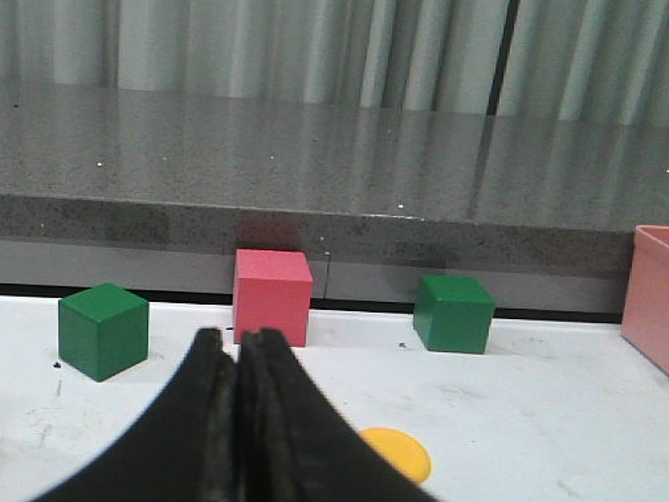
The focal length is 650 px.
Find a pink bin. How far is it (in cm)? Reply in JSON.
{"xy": [647, 302], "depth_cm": 55.1}
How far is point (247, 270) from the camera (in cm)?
52.0
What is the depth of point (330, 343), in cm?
54.0
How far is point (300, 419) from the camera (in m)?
0.09
